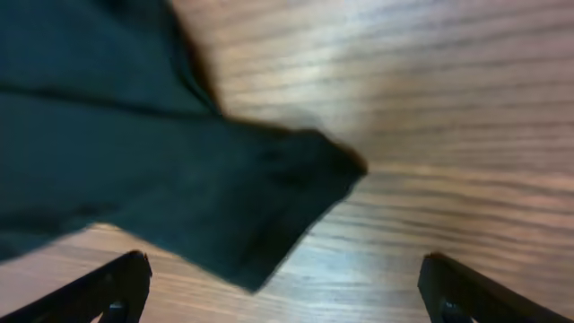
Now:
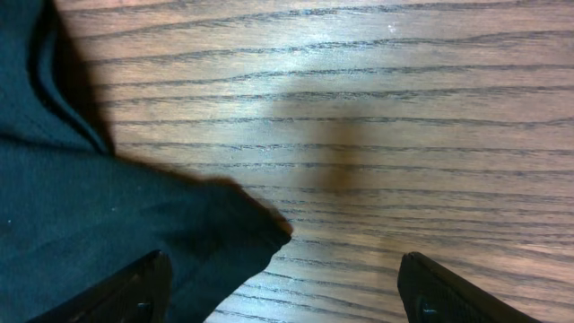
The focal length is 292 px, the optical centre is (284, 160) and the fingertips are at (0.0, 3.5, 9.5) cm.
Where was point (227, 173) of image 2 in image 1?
[311, 122]
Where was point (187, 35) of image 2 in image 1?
[275, 17]
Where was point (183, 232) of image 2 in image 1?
[282, 172]
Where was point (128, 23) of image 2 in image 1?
[228, 13]
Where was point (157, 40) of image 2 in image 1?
[251, 24]
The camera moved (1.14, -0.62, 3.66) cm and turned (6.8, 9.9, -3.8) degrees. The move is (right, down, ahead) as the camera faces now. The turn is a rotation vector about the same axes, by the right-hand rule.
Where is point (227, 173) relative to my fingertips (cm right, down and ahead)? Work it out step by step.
Match in image 1: (311, 122)
Lens distortion: small
With the camera's turn undone = (311, 122) rotated by (-6.8, -9.9, 3.8) degrees = (262, 157)
Shift in x = 262 - 227 = 35 px
Pixels from centre = 262 - 284 = -22 px
Depth = (focal length · move right - pixels from centre · move ahead) / shift = (292 · 1.14 - (-22) · 3.66) / 35 = (332.88 - (-80.52)) / 35 = 413.4 / 35 = 11.8 cm
Right of the camera = (x - centre x) · depth / focal length = (227 - 284) · 11.8 / 292 = -2.3 cm
Down from the camera = (y - centre y) · depth / focal length = (173 - 160) · 11.8 / 292 = 0.5 cm
From the fingertips = (right, down, depth) - fingertips = (-2.3, 0.5, 11.8) - (0.0, 3.5, 9.5) = (-2.3, -3.0, 2.3) cm
Between the fingers? no
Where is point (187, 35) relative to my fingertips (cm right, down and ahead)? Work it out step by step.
Match in image 1: (275, 17)
Lens distortion: small
With the camera's turn undone = (275, 17) rotated by (-6.8, -9.9, 3.8) degrees = (234, 54)
Shift in x = 234 - 187 = 47 px
Pixels from centre = 234 - 284 = -50 px
Depth = (focal length · move right - pixels from centre · move ahead) / shift = (292 · 1.14 - (-50) · 3.66) / 47 = (332.88 - (-183)) / 47 = 515.88 / 47 = 11.0 cm
Right of the camera = (x - centre x) · depth / focal length = (187 - 284) · 11.0 / 292 = -3.7 cm
Down from the camera = (y - centre y) · depth / focal length = (35 - 160) · 11.0 / 292 = -4.7 cm
From the fingertips = (right, down, depth) - fingertips = (-3.7, -4.7, 11.0) - (0.0, 3.5, 9.5) = (-3.7, -8.2, 1.5) cm
Between the fingers? no
